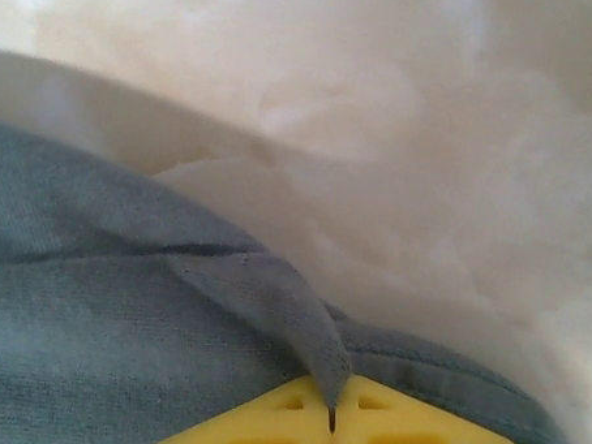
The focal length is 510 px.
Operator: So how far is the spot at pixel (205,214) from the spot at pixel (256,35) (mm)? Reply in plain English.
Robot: Roughly 38 millimetres.
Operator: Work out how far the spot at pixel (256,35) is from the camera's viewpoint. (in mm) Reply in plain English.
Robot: I'd say 104 millimetres.
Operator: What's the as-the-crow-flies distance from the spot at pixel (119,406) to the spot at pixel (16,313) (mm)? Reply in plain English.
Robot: ~29 millimetres
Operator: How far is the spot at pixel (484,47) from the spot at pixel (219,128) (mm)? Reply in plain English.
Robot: 57 millimetres or so.
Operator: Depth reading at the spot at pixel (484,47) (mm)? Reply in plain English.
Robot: That's 103 millimetres.
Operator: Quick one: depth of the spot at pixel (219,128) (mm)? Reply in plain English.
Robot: The spot at pixel (219,128) sits about 107 millimetres away.
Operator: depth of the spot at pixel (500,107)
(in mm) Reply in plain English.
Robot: Close to 104 millimetres.
